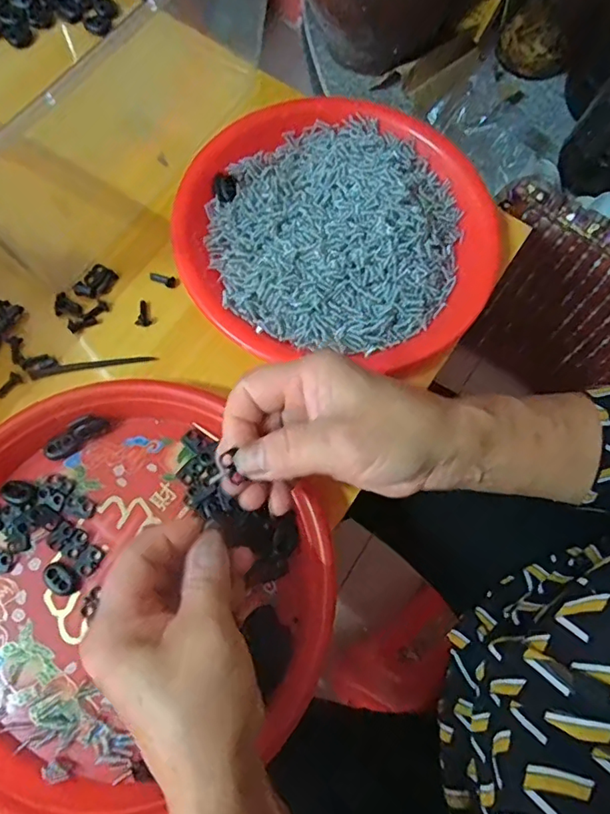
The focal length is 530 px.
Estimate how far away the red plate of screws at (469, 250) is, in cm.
38.5
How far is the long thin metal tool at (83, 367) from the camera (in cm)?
36.4
